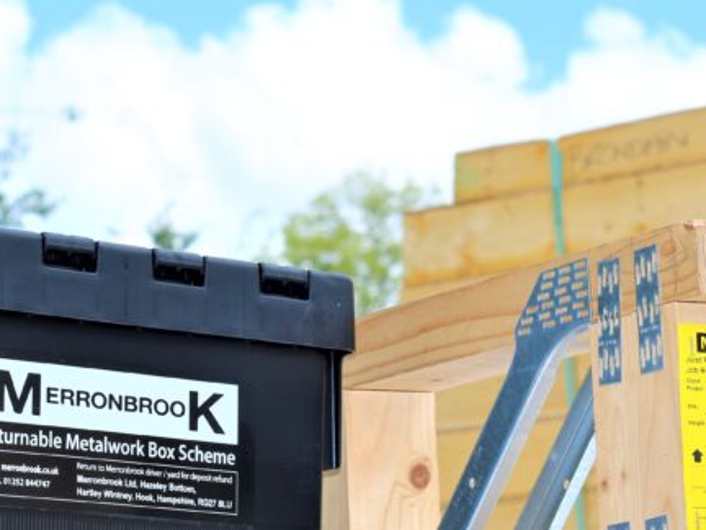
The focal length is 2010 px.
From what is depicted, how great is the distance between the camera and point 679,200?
6631 mm

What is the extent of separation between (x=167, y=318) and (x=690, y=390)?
672 mm

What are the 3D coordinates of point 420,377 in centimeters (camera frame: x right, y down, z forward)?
(11, 18, 318)

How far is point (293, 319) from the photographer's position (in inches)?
109

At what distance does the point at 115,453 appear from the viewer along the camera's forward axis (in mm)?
2541

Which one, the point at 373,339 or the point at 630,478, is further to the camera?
the point at 373,339

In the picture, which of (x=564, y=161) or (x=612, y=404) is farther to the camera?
(x=564, y=161)

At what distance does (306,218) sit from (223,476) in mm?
43278

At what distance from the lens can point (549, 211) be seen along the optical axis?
6997 mm

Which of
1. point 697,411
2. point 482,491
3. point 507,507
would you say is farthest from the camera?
point 507,507

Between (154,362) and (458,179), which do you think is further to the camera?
(458,179)

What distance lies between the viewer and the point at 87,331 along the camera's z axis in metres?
2.55

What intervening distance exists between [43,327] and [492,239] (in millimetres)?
4674

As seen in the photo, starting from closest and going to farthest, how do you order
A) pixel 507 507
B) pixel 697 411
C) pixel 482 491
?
pixel 697 411 < pixel 482 491 < pixel 507 507

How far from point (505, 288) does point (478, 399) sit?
413 cm

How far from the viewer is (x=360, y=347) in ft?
10.5

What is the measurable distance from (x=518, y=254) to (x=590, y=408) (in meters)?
4.25

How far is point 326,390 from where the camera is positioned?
2.84m

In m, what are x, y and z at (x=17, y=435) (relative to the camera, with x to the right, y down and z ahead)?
(-0.41, 0.21, 2.46)

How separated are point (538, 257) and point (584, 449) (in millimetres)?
4205

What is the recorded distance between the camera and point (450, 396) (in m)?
7.12

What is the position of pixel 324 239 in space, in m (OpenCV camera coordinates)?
(-0.65, -0.57, 45.42)

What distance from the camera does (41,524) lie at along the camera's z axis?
2461mm
